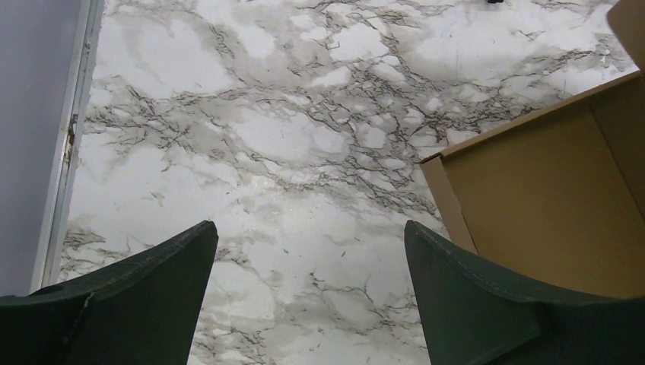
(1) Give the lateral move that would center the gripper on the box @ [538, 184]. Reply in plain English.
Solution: Best guess: 215 millimetres to the right.
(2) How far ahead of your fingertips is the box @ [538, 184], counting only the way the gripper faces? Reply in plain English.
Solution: The box @ [538, 184] is 122 millimetres ahead.
